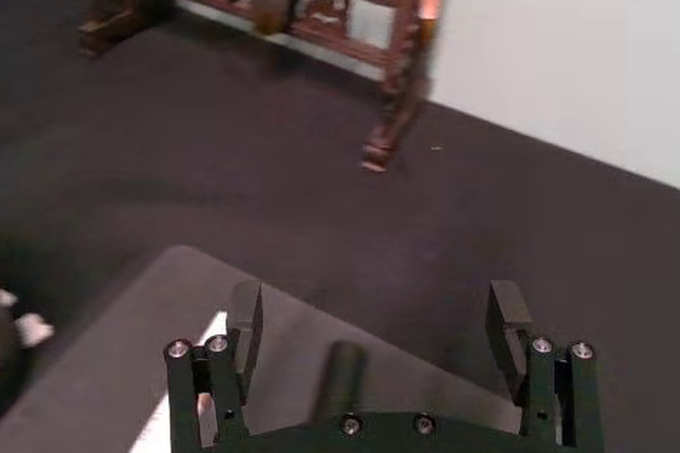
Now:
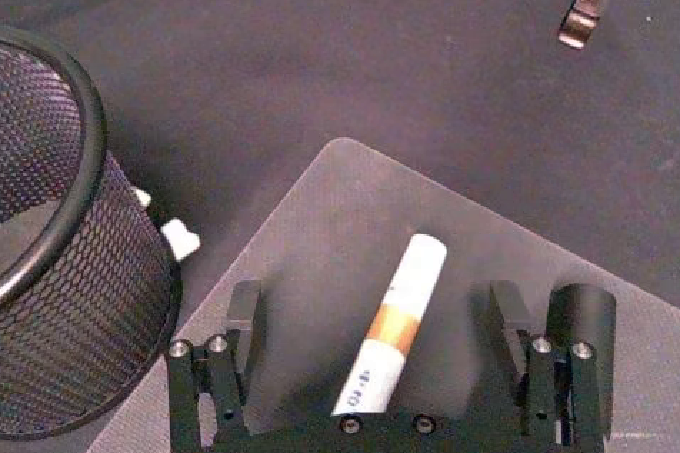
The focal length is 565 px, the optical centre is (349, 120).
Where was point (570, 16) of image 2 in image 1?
[366, 148]
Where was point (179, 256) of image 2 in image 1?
[27, 341]
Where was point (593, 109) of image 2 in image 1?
[382, 216]
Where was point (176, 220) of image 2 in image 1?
[31, 314]
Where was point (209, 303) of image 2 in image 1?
[51, 378]
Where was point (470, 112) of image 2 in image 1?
[286, 222]
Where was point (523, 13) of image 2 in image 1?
[339, 147]
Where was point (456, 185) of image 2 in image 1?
[267, 277]
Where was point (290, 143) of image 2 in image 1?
[139, 251]
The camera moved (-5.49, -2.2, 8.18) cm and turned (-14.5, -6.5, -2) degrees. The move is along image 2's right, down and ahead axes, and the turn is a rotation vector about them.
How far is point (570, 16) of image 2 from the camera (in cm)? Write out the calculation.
Same point in image 1: (366, 148)
Lens distortion: small
Without the rotation = (366, 148) rotated by (14.5, 6.5, 2) degrees = (434, 5)
Disparity in x = 434 - 570 = -136 px
Pixels from centre = 434 - 349 = 85 px
Depth = (focal length × move right - pixels from centre × move ahead) / disparity = (565 × (-5.49) - 85 × 8.18) / (-136) = (-3101.85 - 695.3) / (-136) = -3797.15 / (-136) = 27.9 cm
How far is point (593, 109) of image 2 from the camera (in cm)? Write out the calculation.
Same point in image 1: (382, 216)
Lens distortion: small
Without the rotation = (382, 216) rotated by (14.5, 6.5, 2) degrees = (446, 74)
Disparity in x = 446 - 593 = -147 px
Pixels from centre = 446 - 349 = 97 px
Depth = (focal length × move right - pixels from centre × move ahead) / disparity = (565 × (-5.49) - 97 × 8.18) / (-147) = (-3101.85 - 793.46) / (-147) = -3895.31 / (-147) = 26.5 cm
